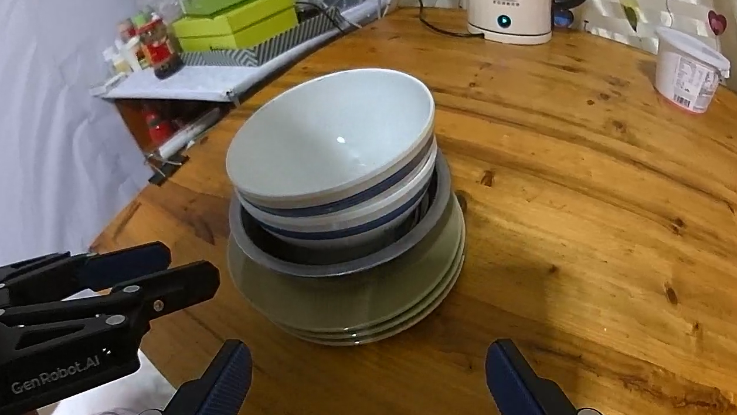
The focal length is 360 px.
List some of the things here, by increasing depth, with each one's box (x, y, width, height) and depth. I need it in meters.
white bowl: [237, 138, 200, 95]; 0.157 m
white bowl: [240, 150, 197, 99]; 0.162 m
gray metal bowl: [229, 149, 223, 129]; 0.183 m
beige plate: [275, 231, 190, 114]; 0.184 m
beige plate: [227, 197, 237, 138]; 0.185 m
white bowl: [226, 69, 208, 139]; 0.207 m
red-lidded glass jar: [138, 18, 46, 61]; 0.616 m

